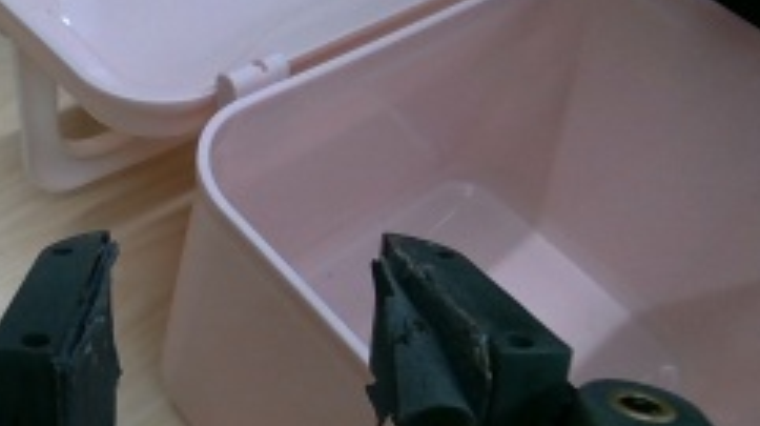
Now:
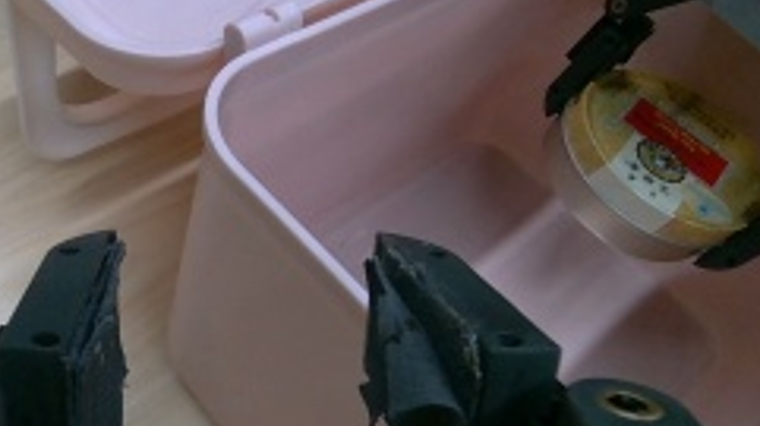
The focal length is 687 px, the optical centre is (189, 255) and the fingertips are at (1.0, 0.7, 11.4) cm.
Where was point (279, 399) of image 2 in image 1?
[267, 422]
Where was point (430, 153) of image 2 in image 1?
[412, 189]
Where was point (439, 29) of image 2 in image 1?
[418, 77]
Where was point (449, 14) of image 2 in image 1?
[427, 63]
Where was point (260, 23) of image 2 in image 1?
[249, 73]
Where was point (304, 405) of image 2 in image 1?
out of view
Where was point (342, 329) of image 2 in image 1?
[325, 356]
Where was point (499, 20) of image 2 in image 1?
[477, 67]
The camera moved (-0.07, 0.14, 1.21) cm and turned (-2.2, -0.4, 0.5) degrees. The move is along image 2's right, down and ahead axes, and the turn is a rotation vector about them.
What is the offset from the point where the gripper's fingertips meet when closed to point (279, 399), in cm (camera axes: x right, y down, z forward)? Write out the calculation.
Match in image 1: (267, 422)
Lens distortion: small
With the camera's turn undone = (267, 422) rotated by (2.2, 0.4, -0.5) degrees = (273, 394)
Disparity in x = 273 - 279 = -6 px, too small to triangulate
Estimated depth ≈ 18.7 cm
Right of the camera = (x - centre x) * depth / focal length = (279 - 189) * 18.7 / 687 = 2.4 cm
Down from the camera = (y - centre y) * depth / focal length = (399 - 255) * 18.7 / 687 = 3.9 cm
From the fingertips = (right, down, depth) - fingertips = (2.4, 3.9, 18.7) - (1.0, 0.7, 11.4) = (1.4, 3.2, 7.3) cm
Would the fingertips close on that exact spot? no
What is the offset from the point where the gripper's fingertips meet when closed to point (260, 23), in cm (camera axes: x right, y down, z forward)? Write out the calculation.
Match in image 1: (249, 73)
Lens distortion: small
With the camera's turn undone = (249, 73) rotated by (2.2, 0.4, -0.5) degrees = (253, 44)
Disparity in y = 44 - 23 = 21 px
Pixels from centre = 44 - 255 = -211 px
Depth = (focal length * move down - pixels from centre * move ahead) / disparity = (687 * 0.14 - (-211) * 1.21) / 21 = (96.18 - (-255.31)) / 21 = 351.49 / 21 = 16.7 cm
Right of the camera = (x - centre x) * depth / focal length = (260 - 189) * 16.7 / 687 = 1.7 cm
Down from the camera = (y - centre y) * depth / focal length = (23 - 255) * 16.7 / 687 = -5.6 cm
From the fingertips = (right, down, depth) - fingertips = (1.7, -5.6, 16.7) - (1.0, 0.7, 11.4) = (0.7, -6.3, 5.3) cm
Would the fingertips close on that exact spot? no
